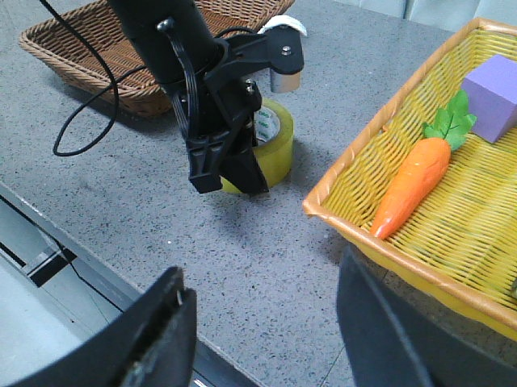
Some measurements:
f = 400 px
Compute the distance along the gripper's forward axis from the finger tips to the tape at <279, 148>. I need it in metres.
0.276 m
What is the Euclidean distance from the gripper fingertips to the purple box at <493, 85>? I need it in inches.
15.9 in
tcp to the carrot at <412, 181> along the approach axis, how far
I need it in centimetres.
24.9 cm
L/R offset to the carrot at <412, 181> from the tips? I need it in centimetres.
right: 13.9 cm
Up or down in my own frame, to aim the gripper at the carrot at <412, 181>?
down
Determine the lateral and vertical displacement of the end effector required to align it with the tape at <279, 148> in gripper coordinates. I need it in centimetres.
right: 1.7 cm, down: 3.2 cm
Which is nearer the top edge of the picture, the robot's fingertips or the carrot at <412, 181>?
the carrot at <412, 181>
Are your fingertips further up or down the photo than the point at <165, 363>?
up
